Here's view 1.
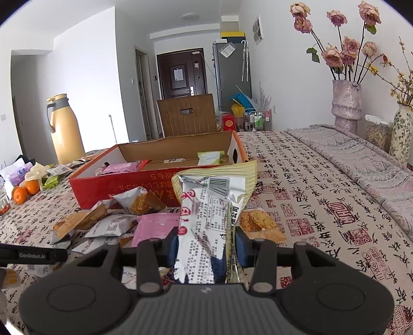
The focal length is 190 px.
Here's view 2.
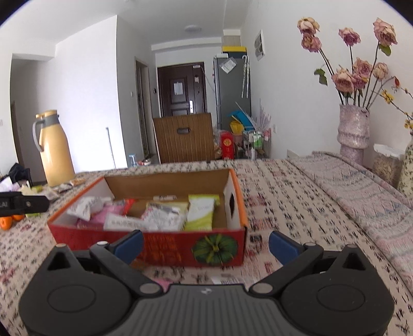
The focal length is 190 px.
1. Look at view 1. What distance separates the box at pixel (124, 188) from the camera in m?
Maybe 0.292 m.
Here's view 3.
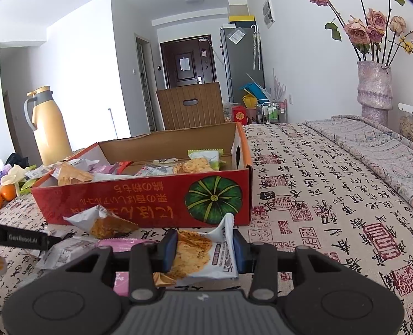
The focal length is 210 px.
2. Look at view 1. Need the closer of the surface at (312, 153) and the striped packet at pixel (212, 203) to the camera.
The striped packet at pixel (212, 203) is nearer.
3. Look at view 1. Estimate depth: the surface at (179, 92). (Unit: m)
The depth is 4.351 m.
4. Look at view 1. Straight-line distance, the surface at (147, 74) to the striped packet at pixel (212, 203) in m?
roughly 4.321 m
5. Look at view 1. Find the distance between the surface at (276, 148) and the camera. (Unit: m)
Depth: 0.533 m.
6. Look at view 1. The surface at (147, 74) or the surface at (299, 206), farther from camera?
The surface at (147, 74), I'd say.
